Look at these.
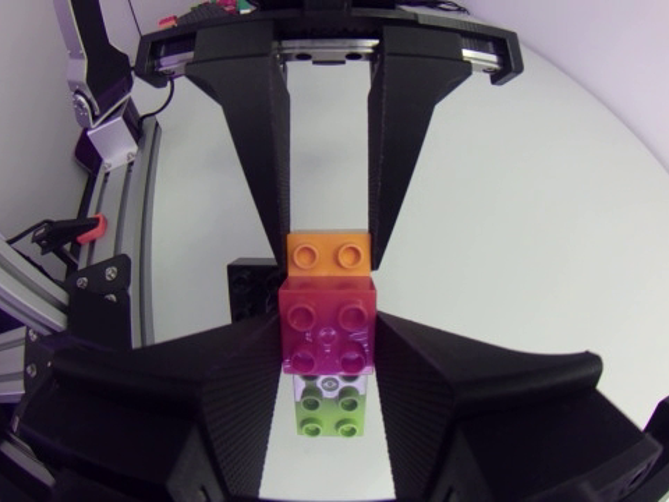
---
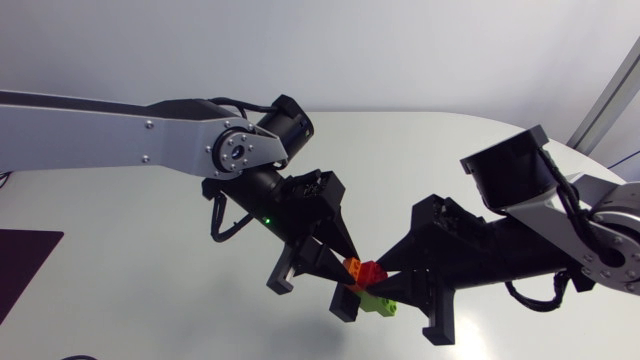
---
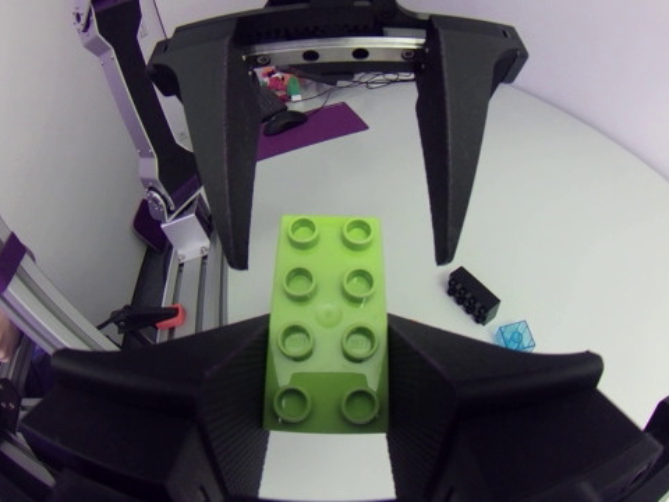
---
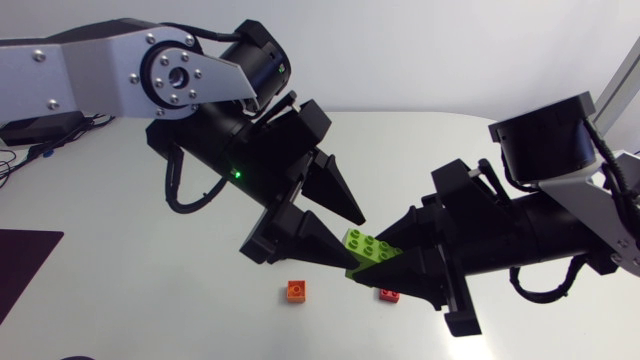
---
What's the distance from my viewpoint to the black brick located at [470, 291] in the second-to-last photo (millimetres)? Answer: Its depth is about 308 millimetres.
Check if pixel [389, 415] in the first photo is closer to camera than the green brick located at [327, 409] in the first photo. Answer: Yep.
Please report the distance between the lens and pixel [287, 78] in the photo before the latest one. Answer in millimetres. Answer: Around 1081 millimetres.
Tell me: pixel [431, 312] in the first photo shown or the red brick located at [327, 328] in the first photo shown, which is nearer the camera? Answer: That would be the red brick located at [327, 328] in the first photo shown.
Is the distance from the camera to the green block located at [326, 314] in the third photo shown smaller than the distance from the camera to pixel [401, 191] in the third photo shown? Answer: Yep.
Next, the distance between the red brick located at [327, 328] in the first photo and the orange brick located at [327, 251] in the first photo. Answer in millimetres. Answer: It comes to 28 millimetres.
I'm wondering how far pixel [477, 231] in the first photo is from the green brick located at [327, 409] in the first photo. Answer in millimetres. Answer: Best guess: 249 millimetres.
